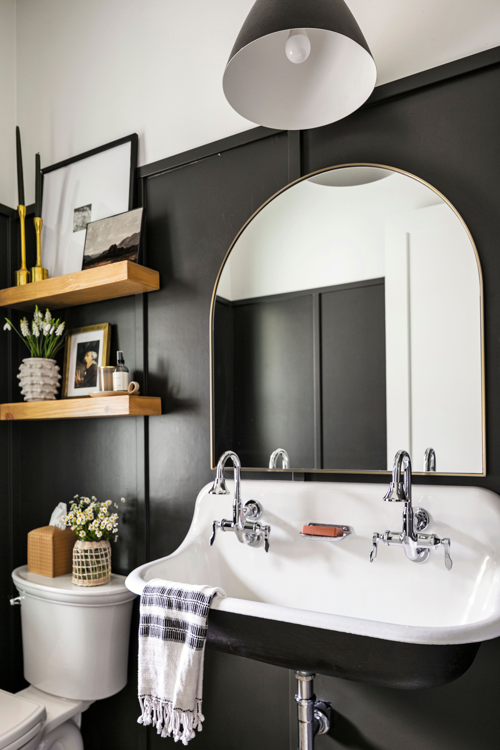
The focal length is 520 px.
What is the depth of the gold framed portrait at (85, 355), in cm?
189.6
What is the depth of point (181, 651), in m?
1.088
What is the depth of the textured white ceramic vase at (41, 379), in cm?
189.0
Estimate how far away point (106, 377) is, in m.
1.688
